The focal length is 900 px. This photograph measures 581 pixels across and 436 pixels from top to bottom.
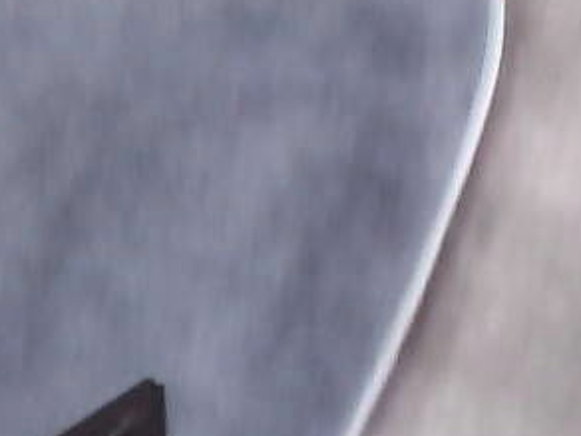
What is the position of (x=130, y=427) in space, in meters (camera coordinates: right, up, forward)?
(-0.019, -0.025, 0.112)

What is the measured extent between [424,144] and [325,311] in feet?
0.187

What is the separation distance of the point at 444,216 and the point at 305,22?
86mm

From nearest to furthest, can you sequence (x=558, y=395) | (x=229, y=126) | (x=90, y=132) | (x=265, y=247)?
1. (x=558, y=395)
2. (x=265, y=247)
3. (x=229, y=126)
4. (x=90, y=132)

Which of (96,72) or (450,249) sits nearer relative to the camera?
(450,249)

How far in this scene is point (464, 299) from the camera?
0.243 m

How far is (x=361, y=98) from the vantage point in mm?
277

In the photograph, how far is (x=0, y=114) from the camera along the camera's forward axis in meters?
0.336

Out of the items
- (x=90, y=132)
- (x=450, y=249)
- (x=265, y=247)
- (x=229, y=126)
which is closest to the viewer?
(x=450, y=249)

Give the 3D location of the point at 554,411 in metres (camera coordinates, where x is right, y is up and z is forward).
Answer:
(0.067, -0.049, 0.224)

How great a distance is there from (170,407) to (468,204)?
0.343 ft

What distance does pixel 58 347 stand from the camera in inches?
11.45

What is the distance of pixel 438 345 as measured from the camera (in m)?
0.242

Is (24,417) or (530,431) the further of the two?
(24,417)

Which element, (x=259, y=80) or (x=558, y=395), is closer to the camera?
(x=558, y=395)

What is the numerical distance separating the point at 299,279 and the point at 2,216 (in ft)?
0.374

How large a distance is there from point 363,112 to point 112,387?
0.367 ft

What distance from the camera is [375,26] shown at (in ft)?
0.932

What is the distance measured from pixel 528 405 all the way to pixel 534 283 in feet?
0.105

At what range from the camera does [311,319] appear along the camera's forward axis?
260 mm

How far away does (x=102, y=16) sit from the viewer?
33.4 cm

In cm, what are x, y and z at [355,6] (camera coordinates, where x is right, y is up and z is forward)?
(2.1, 6.8, 28.9)

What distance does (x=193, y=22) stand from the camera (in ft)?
1.032
